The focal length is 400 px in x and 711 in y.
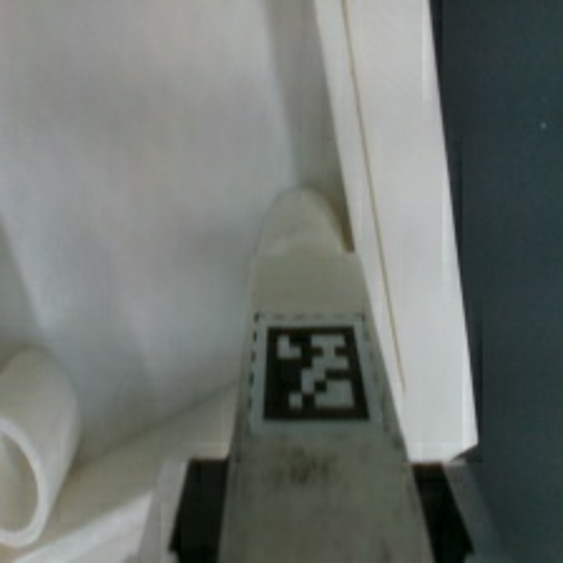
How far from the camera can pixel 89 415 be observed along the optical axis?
162 millimetres

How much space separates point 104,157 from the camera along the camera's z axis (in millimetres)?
140

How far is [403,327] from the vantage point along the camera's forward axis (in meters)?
0.124

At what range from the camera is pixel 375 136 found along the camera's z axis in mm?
111

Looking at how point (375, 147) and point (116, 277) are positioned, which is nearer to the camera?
point (375, 147)

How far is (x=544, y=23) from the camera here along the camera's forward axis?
13.1 cm

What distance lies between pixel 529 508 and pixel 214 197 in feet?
0.505

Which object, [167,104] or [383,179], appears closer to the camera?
[383,179]

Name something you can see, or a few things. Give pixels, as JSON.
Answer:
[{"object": "tagged leg", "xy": [320, 365]}]

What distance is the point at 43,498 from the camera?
0.465 ft

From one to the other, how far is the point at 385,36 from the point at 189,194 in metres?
0.074

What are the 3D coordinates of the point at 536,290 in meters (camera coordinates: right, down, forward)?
(0.095, 0.003, 0.152)

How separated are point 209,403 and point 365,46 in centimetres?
9.6

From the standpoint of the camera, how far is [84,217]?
5.72 inches

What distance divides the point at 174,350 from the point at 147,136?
0.047 meters

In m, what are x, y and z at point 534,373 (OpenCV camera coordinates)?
(0.099, 0.022, 0.159)

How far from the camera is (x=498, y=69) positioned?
135mm

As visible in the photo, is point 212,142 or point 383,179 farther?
point 212,142
